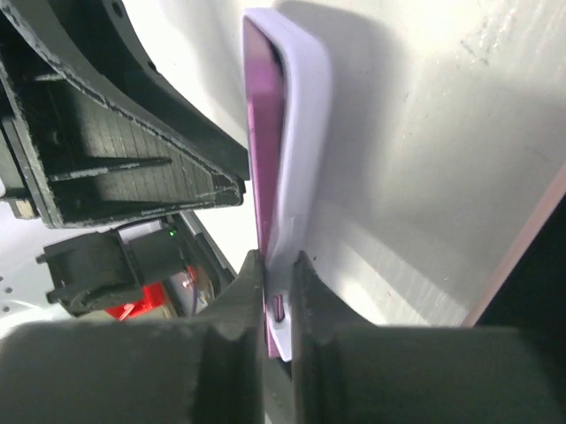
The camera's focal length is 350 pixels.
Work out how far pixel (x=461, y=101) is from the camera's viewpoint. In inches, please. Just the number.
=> 3
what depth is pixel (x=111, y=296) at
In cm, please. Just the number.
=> 37
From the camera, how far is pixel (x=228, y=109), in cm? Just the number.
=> 21
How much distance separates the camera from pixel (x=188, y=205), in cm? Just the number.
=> 16
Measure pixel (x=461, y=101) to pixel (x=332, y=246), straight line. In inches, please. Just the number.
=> 4
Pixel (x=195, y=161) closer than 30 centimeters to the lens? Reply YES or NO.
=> YES.
